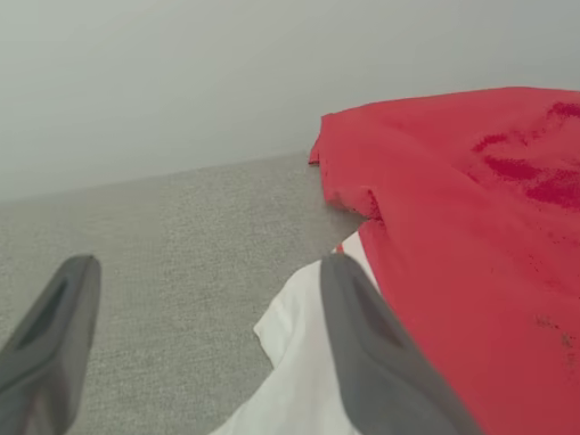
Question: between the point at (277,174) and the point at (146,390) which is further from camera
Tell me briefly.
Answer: The point at (277,174), by depth.

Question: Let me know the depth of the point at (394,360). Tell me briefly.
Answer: 8 centimeters from the camera.

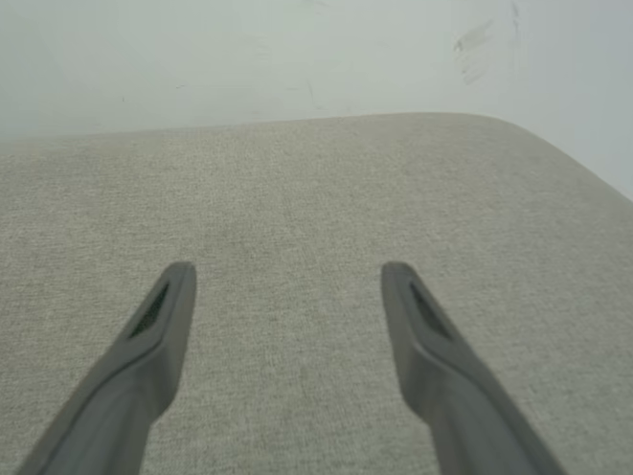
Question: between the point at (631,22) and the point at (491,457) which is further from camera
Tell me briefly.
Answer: The point at (631,22), by depth.

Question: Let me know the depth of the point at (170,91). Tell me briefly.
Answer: 56 centimeters from the camera.

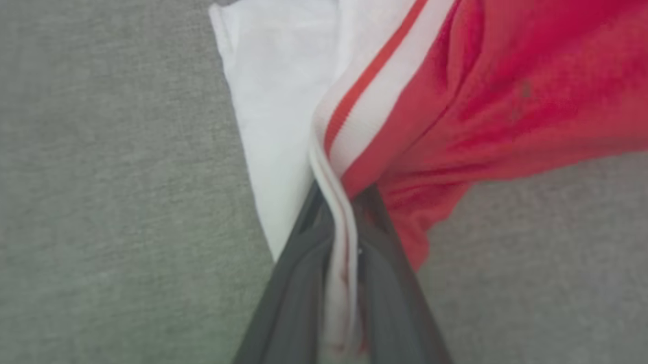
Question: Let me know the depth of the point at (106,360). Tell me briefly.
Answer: 11 centimeters from the camera.

